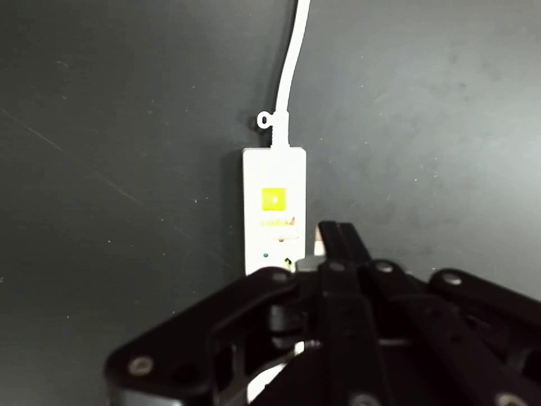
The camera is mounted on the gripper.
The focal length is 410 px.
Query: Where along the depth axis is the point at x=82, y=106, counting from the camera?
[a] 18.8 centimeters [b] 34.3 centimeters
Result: [b]
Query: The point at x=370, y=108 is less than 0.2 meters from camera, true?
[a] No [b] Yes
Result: [a]
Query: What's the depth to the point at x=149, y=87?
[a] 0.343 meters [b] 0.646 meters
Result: [a]
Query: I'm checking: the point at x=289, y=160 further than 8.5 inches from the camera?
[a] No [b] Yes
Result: [b]
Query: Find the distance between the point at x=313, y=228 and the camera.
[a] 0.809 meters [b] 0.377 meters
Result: [b]
